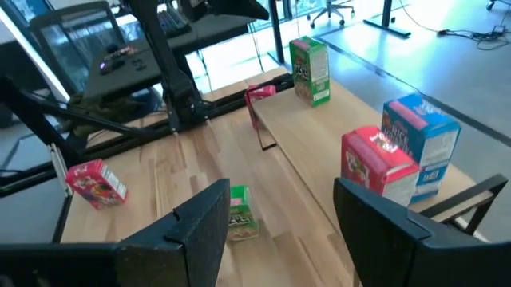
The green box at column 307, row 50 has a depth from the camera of 18.2 inches.
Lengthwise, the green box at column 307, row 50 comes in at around 5.2 inches.
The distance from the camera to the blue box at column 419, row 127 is 10.4 inches.
